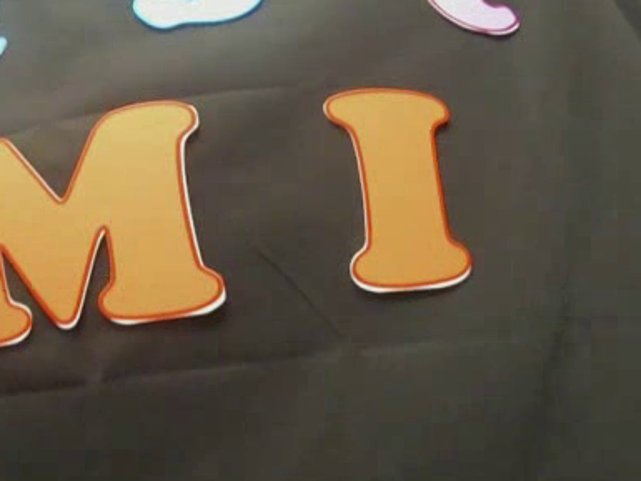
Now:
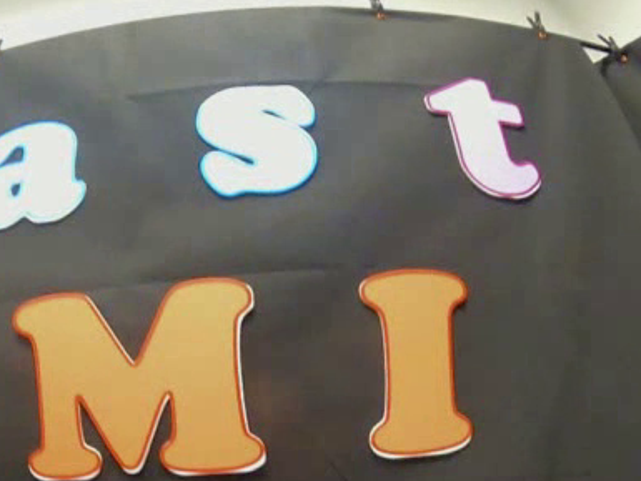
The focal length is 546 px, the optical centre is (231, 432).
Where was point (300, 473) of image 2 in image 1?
[269, 314]
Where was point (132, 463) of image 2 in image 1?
[67, 316]
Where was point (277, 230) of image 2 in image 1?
[222, 56]
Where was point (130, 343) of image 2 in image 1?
[56, 180]
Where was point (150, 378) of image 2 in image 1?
[81, 214]
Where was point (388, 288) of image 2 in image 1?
[357, 105]
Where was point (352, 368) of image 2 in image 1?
[322, 192]
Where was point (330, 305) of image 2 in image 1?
[290, 125]
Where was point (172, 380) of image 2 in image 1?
[106, 213]
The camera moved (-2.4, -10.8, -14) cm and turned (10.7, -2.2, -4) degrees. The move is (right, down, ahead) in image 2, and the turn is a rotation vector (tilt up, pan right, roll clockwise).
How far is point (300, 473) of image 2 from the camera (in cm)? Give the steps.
In image 1: (269, 314)
Lens distortion: too large to triangulate
Depth by eye: about 82.7 cm
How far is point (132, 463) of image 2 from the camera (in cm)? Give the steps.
In image 1: (67, 316)
Lens distortion: too large to triangulate
Depth by eye: about 84.0 cm
